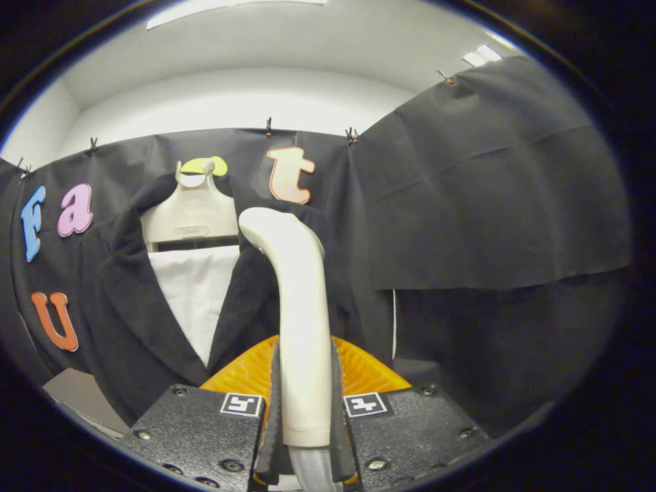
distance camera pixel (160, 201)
23.6 cm.
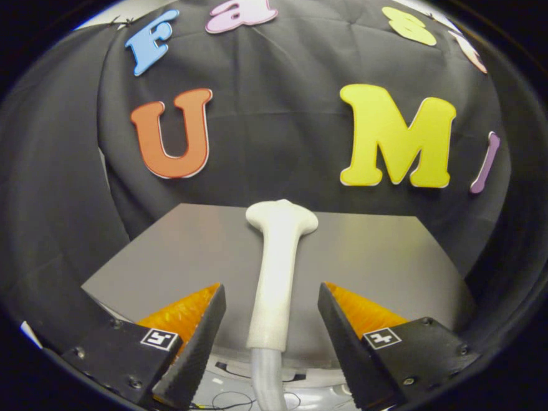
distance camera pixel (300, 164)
51.0 cm.
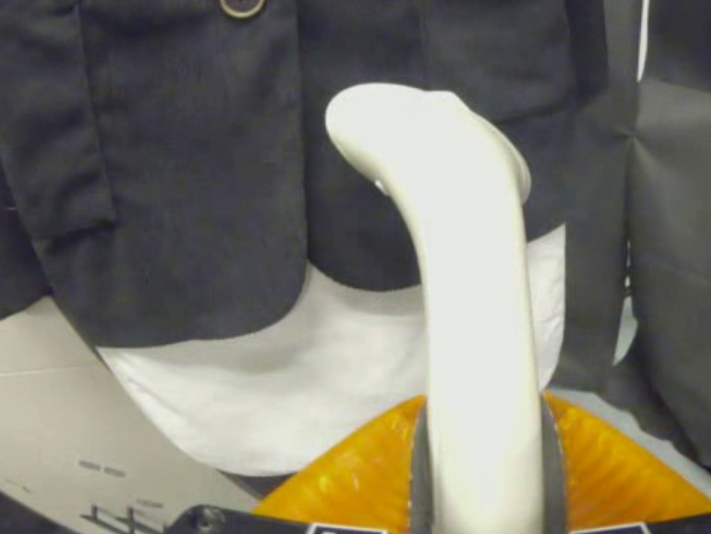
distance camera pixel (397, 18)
21.4 cm.
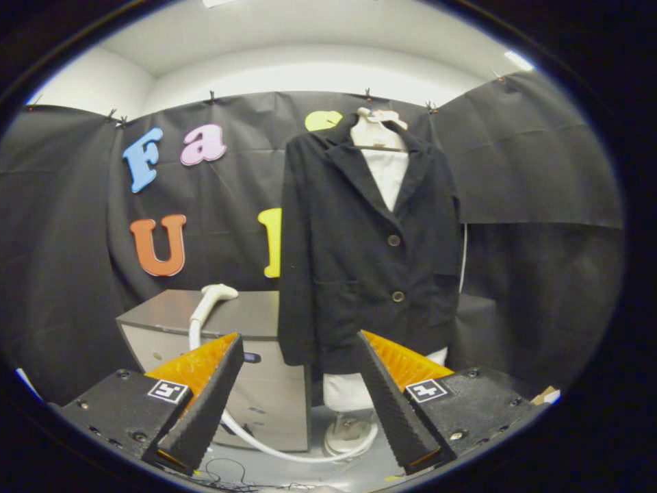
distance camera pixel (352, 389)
41.3 cm.
